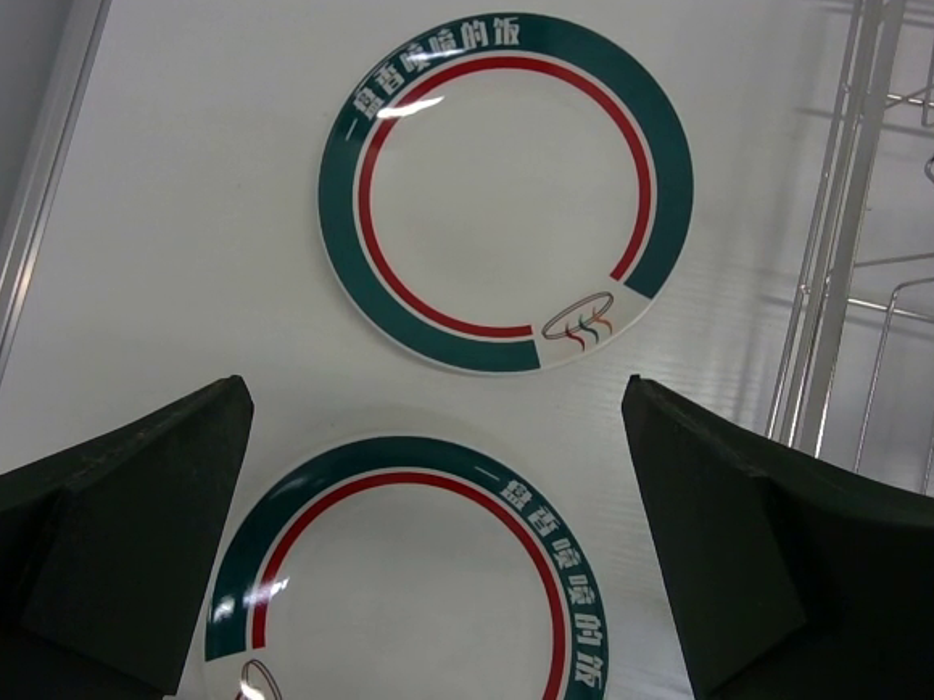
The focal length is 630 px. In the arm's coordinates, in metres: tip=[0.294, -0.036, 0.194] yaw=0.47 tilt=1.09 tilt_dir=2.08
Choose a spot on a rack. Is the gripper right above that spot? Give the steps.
Rack: at (843, 250)
Going straight down, the gripper lands at: (478, 426)
Offset right in the image ≈ 0.193 m
Offset up in the image ≈ 0.087 m
Image right, in the arm's axes = (cos(yaw), sin(yaw)) = (cos(0.47), sin(0.47)) = (0.892, 0.453)
Image up, in the arm's axes = (-sin(yaw), cos(yaw)) = (-0.453, 0.892)
Move = offset right · image right + offset up · image up = 0.193 · (0.892, 0.453) + 0.087 · (-0.453, 0.892) = (0.133, 0.165) m
New position = tip + move = (0.294, -0.036) + (0.133, 0.165) = (0.427, 0.129) m
Distance to move = √(0.133² + 0.165²) = 0.212 m
Lined up (within 0.02 m)? 0.212 ≥ 0.02, so no
